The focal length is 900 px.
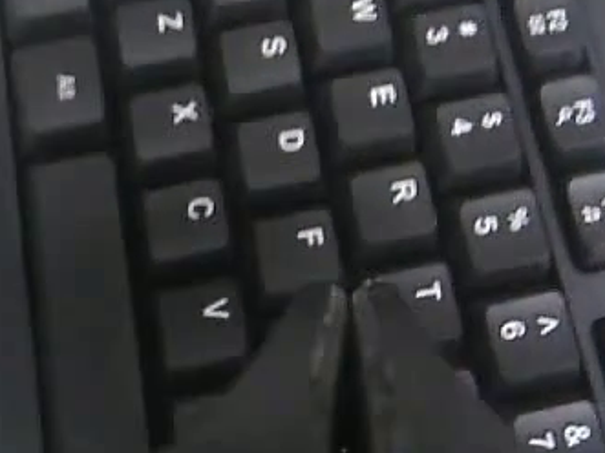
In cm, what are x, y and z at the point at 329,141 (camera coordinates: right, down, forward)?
(0.5, -1.6, 16.9)

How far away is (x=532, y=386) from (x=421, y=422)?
8.4 centimetres

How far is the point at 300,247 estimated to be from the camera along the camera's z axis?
0.164 metres

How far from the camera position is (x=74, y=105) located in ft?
0.561

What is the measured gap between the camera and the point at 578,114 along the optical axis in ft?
0.548

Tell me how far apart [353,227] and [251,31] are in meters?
0.043

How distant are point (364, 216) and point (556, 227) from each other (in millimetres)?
36

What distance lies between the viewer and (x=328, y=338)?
9.8cm

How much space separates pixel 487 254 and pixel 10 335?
0.087 m

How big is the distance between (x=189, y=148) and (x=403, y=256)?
0.146 ft

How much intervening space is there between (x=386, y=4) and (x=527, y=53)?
0.029 meters

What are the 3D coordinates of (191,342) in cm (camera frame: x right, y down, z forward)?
(-1.9, 2.0, 16.1)

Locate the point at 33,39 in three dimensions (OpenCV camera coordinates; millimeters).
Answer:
(-52, -37, 176)

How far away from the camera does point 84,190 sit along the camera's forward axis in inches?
6.61

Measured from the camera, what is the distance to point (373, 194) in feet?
0.543

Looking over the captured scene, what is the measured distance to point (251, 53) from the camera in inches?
6.76

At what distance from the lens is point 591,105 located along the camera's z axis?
6.59 inches

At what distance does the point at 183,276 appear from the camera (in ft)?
0.542
